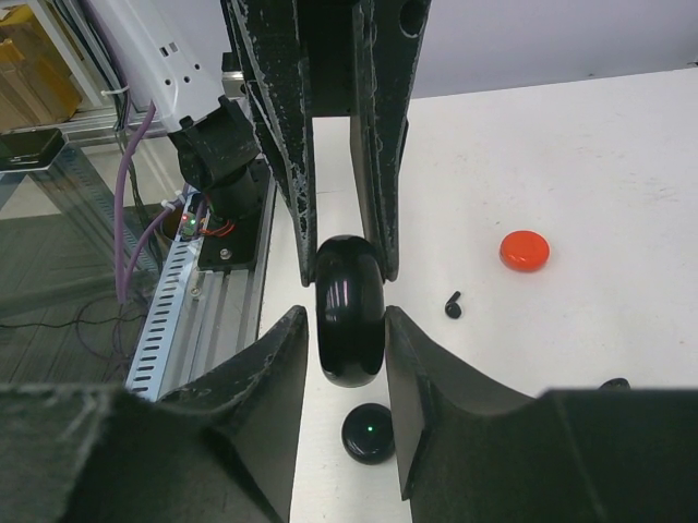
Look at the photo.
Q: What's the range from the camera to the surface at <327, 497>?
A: 0.334 metres
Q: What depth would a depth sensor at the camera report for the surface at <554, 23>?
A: 0.685 metres
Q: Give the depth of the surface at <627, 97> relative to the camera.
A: 0.628 metres
